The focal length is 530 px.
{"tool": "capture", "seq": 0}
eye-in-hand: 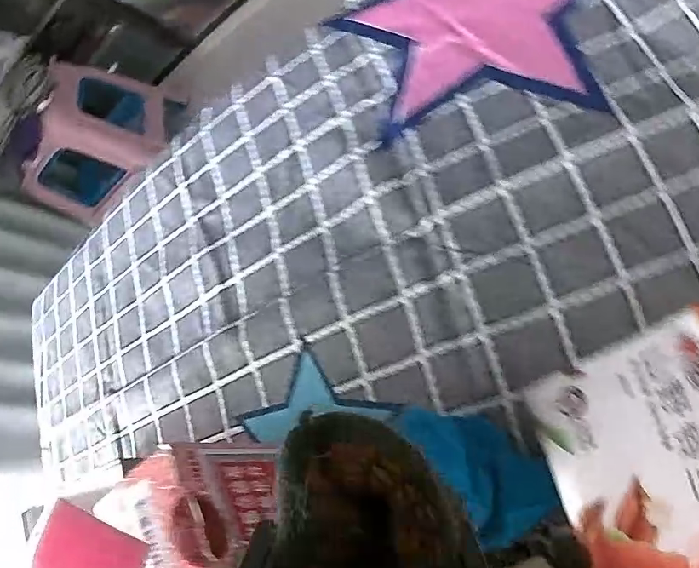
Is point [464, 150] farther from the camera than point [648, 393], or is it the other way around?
point [464, 150]

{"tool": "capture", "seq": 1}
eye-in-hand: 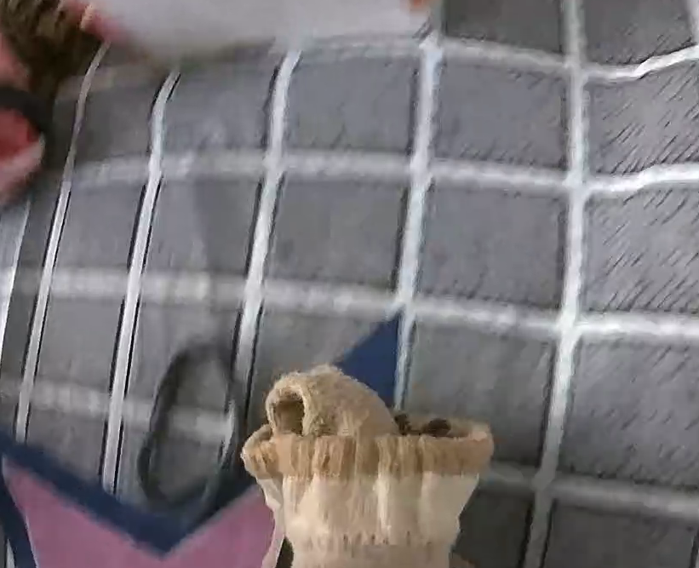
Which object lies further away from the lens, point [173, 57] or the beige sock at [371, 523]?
point [173, 57]

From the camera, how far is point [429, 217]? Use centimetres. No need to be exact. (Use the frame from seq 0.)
33

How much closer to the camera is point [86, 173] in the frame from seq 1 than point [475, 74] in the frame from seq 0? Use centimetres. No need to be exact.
17

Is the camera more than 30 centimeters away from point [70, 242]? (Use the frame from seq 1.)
Nope

